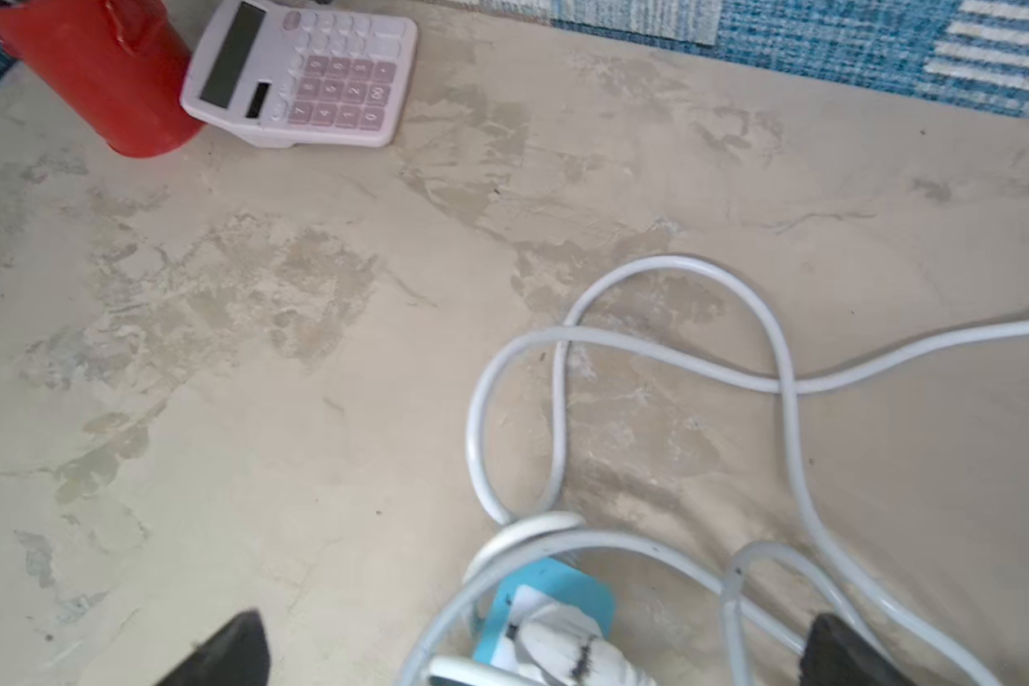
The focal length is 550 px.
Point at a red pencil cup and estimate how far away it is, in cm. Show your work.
Position in the image: (97, 38)
Edge pixels: (58, 94), (162, 3)
Size in the image = sqrt((162 - 58)^2 + (94 - 3)^2) = 138 px
Real size ≈ 9.0 cm
Depth = focal length * real size / size in the image = 550 * 9.0 / 138 = 35.9 cm
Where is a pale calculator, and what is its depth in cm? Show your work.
Position in the image: (293, 73)
Edge pixels: (192, 57), (405, 95)
Size in the image = sqrt((405 - 192)^2 + (95 - 57)^2) = 216 px
Real size ≈ 15.3 cm
Depth = focal length * real size / size in the image = 550 * 15.3 / 216 = 39.0 cm
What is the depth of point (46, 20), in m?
0.333
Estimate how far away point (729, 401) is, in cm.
30.1
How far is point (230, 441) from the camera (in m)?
0.323
